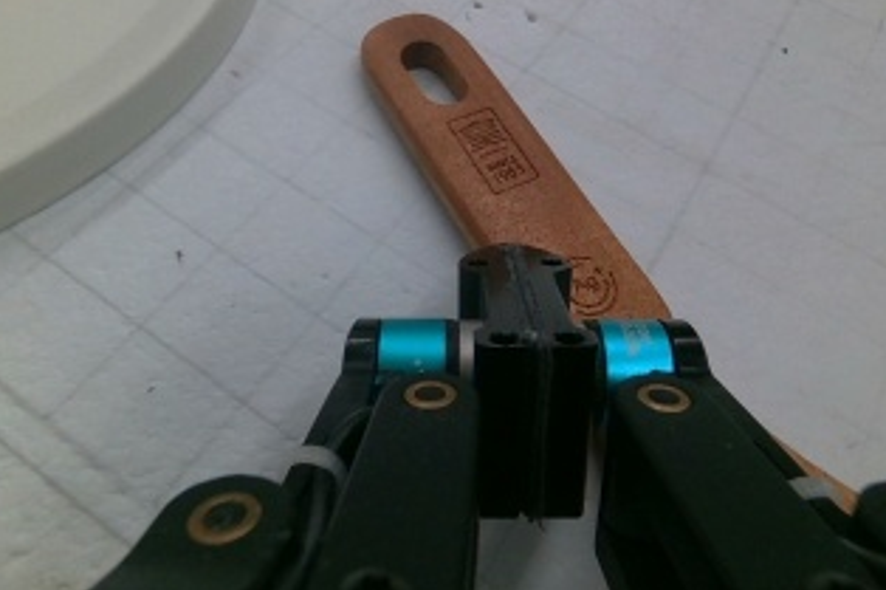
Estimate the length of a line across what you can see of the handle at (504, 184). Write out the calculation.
Physical size: about 2.3 cm
Edges: (455, 222), (549, 151)
Size in the image = sqrt((549 - 455)^2 + (222 - 151)^2) = 118 px
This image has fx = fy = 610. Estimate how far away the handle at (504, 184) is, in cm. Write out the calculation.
Depth = focal length * physical size / size in the image = 610 * 2.3 / 118 = 11.9 cm
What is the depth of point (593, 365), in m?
0.071
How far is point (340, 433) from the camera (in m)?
0.068
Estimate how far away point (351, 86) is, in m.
0.139
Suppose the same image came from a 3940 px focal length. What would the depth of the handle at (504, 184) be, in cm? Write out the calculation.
Depth = focal length * physical size / size in the image = 3940 * 2.3 / 118 = 76.8 cm
